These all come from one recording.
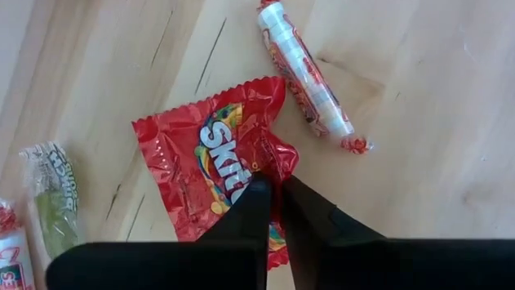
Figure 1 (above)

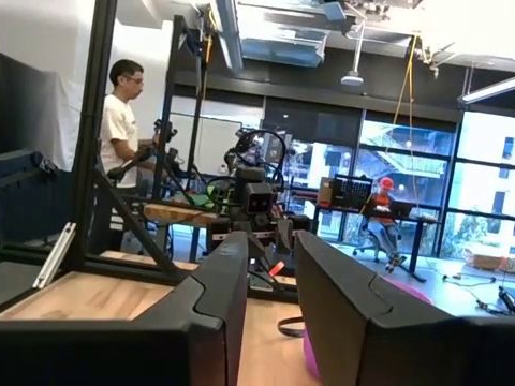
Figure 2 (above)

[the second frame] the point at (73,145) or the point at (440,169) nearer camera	The point at (73,145)
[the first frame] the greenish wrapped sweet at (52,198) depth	117mm
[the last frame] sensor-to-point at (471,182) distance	4653mm
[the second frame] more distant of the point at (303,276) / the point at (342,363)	The point at (303,276)
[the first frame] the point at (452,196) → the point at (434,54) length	63mm
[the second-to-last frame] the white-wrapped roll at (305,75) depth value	103mm
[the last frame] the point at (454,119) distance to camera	4617mm
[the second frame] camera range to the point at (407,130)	4693mm
